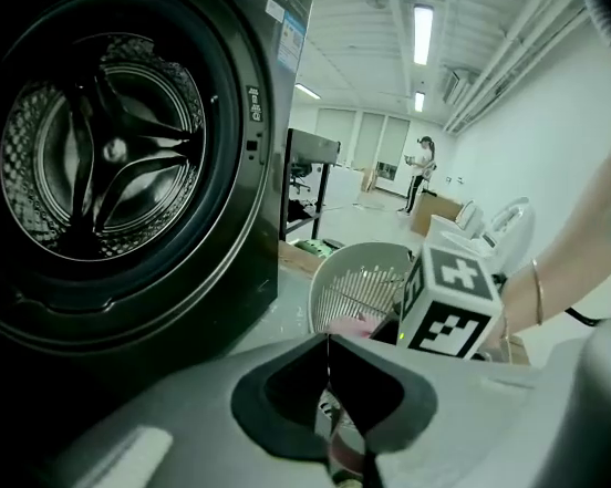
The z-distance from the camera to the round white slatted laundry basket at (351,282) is 35.7 cm.
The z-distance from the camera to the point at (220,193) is 24.4 cm.
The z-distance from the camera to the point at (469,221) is 137.5 cm.
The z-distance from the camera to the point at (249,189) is 28.0 cm.
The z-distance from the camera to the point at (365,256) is 33.5 cm.
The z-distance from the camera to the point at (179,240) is 22.3 cm.
